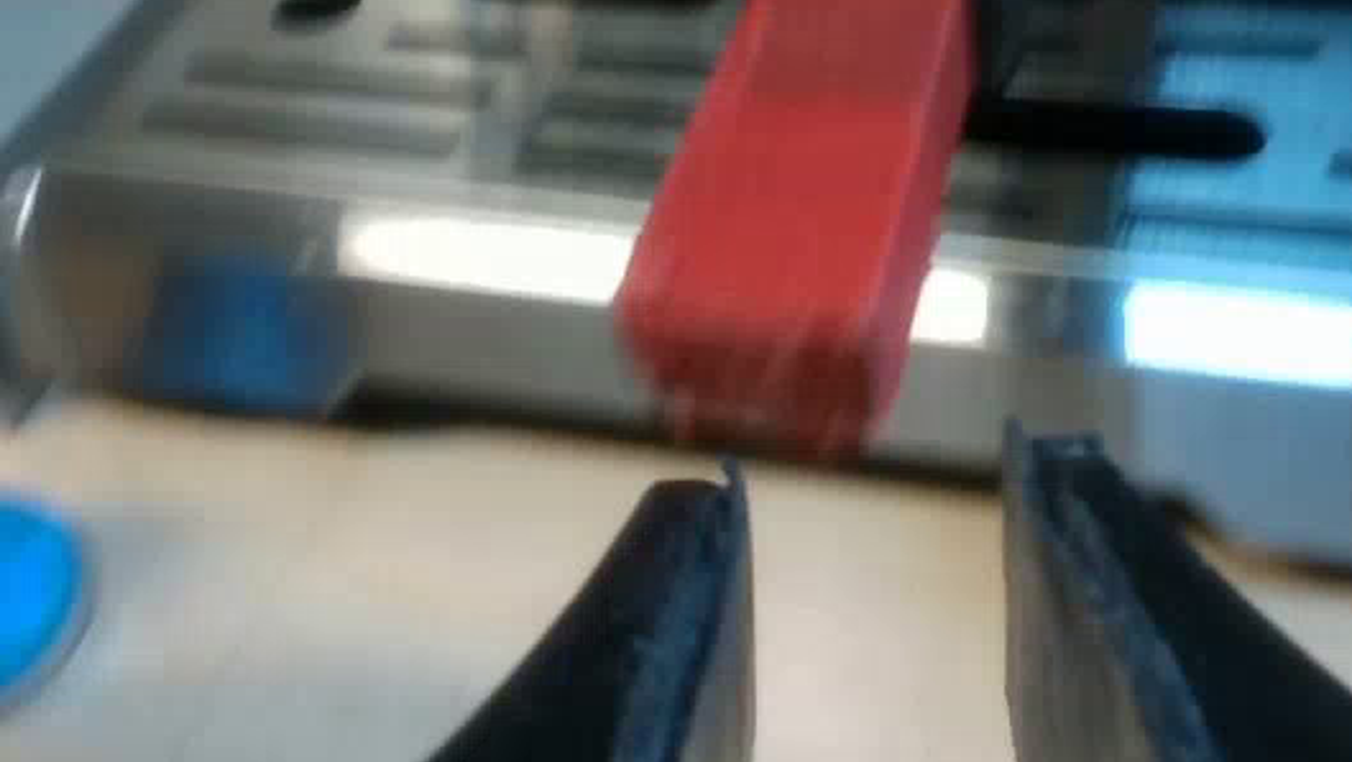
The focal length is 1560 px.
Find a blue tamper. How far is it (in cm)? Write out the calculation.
Location: (26, 581)
Edge pixels: (47, 507), (47, 681)
Size in the image = 681 - 507 = 174 px
Actual size ≈ 3.2 cm
Distance from the camera = focal length · actual size / size in the image = 1560 · 3.2 / 174 = 28.7 cm
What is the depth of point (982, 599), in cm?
27.2
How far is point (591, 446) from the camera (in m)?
0.31
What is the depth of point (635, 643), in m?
0.09
